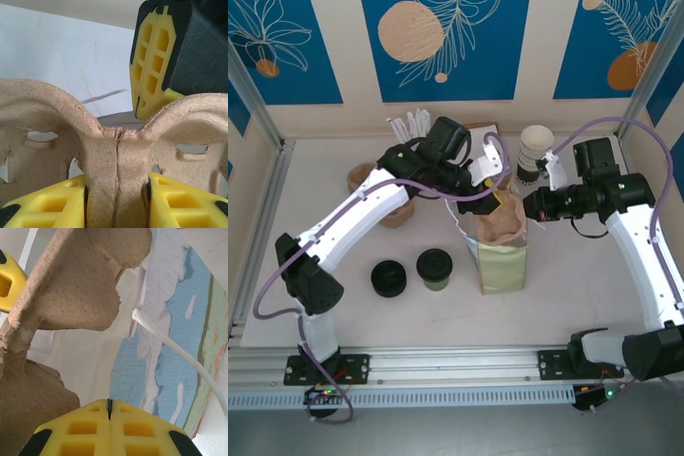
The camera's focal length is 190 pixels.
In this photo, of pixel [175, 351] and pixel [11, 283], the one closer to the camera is pixel [11, 283].
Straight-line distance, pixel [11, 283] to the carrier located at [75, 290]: 4 centimeters.
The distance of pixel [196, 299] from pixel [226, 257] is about 22 centimeters.
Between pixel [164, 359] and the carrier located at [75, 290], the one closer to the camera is the carrier located at [75, 290].
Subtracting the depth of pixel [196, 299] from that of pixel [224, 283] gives 15 centimeters.
